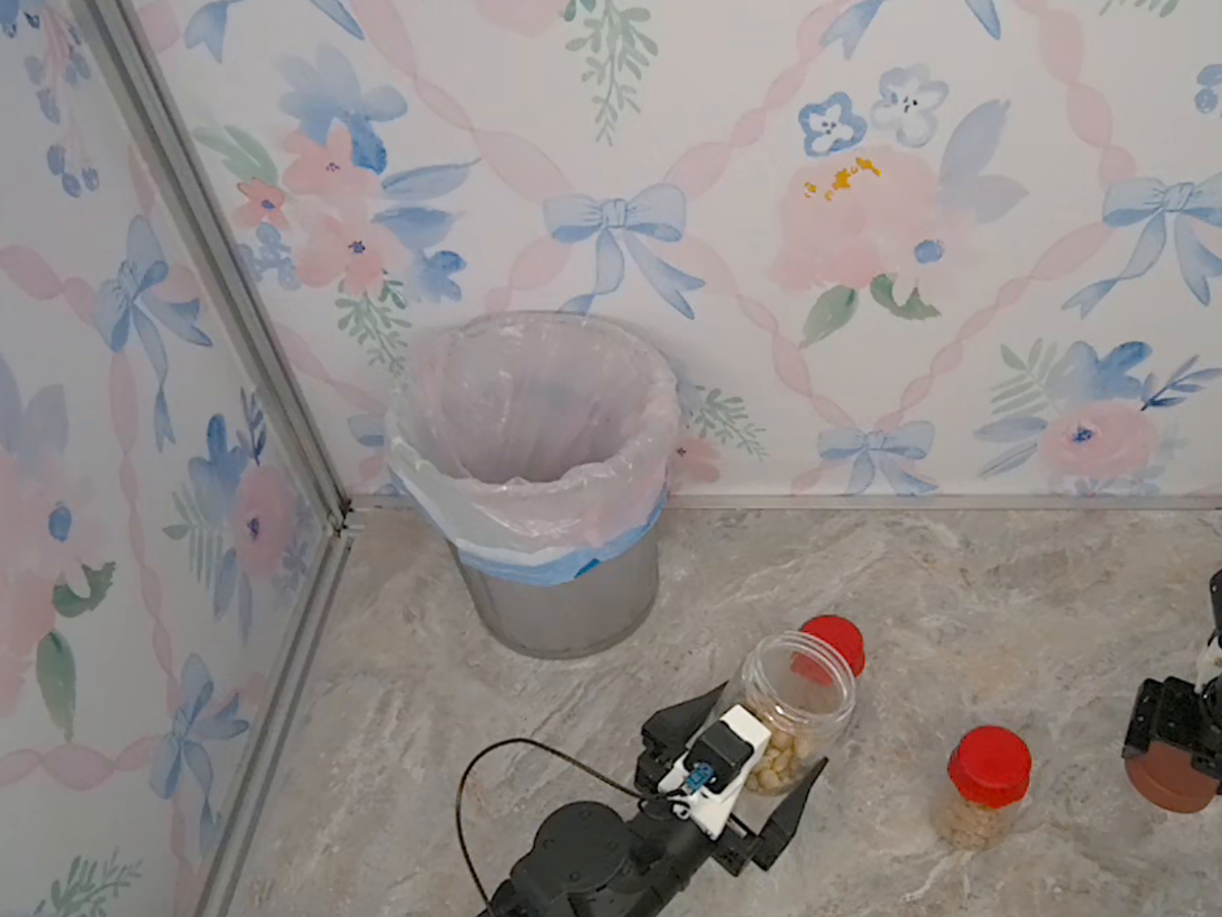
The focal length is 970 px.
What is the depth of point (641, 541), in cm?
94.3
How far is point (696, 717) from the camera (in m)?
0.701
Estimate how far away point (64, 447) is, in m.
0.775
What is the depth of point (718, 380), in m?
1.137
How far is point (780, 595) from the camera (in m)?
1.145
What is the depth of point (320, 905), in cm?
90.3
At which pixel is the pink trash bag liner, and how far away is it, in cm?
(539, 446), 106.9 cm
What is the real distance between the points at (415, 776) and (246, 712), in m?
0.234
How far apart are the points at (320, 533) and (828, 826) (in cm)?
77.0
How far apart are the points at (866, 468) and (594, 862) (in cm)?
78.7
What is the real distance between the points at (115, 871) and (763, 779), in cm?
58.9
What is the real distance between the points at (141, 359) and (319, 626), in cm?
35.6
